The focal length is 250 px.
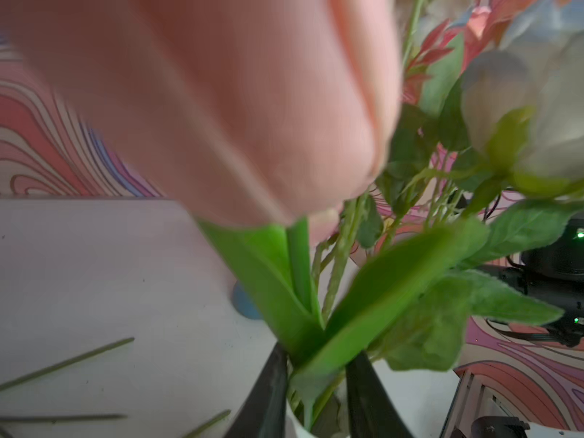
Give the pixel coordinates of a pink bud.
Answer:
(210, 106)

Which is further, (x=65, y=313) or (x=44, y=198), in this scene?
(x=44, y=198)

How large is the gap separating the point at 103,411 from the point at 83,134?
0.45m

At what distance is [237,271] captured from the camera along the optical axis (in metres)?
0.08

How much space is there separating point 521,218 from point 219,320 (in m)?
0.45

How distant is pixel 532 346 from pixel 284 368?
73.0 centimetres

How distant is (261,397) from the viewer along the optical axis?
0.07m

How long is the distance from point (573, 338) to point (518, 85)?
29.8 cm

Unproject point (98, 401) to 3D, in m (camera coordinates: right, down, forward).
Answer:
(-0.220, 0.197, 0.309)

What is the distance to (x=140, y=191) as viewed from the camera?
2.060ft

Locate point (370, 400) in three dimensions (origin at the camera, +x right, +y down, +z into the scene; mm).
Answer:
(21, 45, 63)

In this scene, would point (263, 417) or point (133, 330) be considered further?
point (133, 330)

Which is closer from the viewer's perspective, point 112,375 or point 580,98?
point 580,98

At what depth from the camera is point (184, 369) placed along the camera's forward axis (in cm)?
36.6

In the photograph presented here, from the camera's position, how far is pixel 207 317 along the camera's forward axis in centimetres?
44.0

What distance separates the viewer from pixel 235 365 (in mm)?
396

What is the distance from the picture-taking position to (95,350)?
344 millimetres

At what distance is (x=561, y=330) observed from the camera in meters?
0.23
